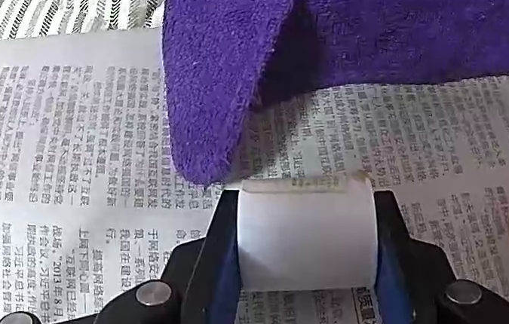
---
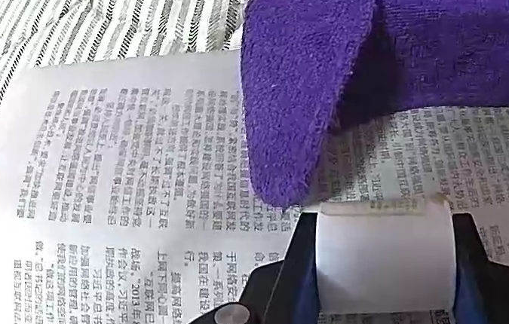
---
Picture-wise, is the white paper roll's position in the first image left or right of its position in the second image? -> Left.
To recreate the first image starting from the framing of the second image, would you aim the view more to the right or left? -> Right.
